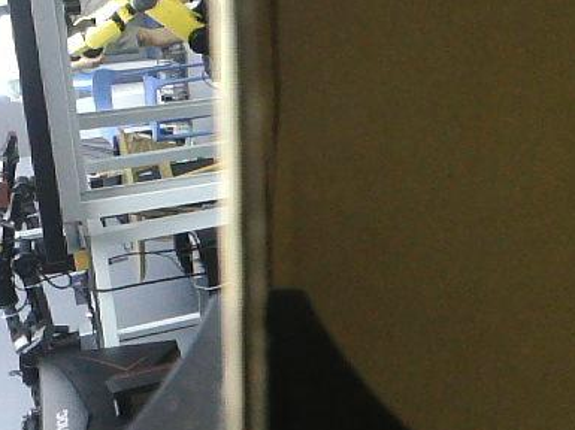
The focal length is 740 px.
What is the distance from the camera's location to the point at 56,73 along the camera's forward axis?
5.030 feet

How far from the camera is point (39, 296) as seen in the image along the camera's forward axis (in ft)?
5.829

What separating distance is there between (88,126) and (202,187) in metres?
0.399

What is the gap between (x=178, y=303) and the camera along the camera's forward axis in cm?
268.9

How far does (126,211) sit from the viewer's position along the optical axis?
1788 millimetres

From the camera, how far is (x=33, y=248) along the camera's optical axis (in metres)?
1.732

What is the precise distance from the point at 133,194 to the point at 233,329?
1.725 m

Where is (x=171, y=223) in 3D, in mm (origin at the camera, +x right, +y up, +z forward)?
(-300, -21, 1898)

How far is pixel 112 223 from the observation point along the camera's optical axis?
1877 millimetres

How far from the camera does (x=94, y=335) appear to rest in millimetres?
2041

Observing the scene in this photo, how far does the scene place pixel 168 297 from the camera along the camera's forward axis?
270.5cm

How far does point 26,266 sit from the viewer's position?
5.630 feet

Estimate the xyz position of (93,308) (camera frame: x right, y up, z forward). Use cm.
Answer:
(-50.9, -24.4, 194.6)

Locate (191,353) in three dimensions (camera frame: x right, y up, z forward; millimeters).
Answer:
(-12, -18, 97)
